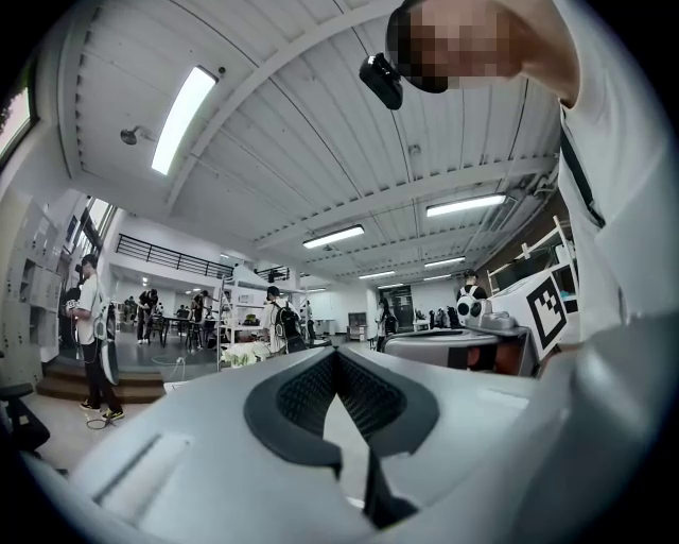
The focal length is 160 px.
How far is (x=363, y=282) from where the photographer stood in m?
4.985

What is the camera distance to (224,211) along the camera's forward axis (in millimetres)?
2355

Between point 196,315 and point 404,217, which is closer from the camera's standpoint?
point 404,217

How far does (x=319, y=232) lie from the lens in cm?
330.8

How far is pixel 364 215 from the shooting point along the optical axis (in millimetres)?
2810

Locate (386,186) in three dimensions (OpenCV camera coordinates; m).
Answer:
(0.720, -1.239, 2.126)

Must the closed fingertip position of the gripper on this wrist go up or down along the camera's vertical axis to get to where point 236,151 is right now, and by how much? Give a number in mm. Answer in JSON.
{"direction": "up", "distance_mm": 1390}

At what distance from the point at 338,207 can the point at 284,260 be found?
97.16 inches

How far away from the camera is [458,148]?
139.3cm

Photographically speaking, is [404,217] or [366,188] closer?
[366,188]

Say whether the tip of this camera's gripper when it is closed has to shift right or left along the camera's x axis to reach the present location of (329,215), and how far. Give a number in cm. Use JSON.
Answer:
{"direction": "left", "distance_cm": 13.8}

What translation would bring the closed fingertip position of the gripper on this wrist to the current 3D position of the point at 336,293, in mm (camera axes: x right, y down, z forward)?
(-21, 677, 5106)

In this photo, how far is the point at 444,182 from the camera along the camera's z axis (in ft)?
5.953

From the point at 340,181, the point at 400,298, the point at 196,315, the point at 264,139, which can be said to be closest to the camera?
the point at 264,139

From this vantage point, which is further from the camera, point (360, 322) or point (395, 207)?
point (360, 322)

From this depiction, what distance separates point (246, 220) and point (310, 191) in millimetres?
1400

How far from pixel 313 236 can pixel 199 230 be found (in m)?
2.308

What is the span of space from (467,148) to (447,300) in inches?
197.61

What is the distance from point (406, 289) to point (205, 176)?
6.005 meters

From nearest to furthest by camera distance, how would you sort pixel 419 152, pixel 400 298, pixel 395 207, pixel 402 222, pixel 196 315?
pixel 419 152 → pixel 395 207 → pixel 402 222 → pixel 196 315 → pixel 400 298

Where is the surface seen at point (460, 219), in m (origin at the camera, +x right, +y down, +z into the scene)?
(2.717, -1.146, 2.930)

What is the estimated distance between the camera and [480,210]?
2553 mm

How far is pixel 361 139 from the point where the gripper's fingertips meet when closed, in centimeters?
197.9

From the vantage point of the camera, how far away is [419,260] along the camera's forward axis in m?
4.832

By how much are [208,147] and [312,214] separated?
181.2 cm

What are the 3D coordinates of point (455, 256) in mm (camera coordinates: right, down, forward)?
(3784, -477, 4451)

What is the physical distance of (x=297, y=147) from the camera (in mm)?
1460
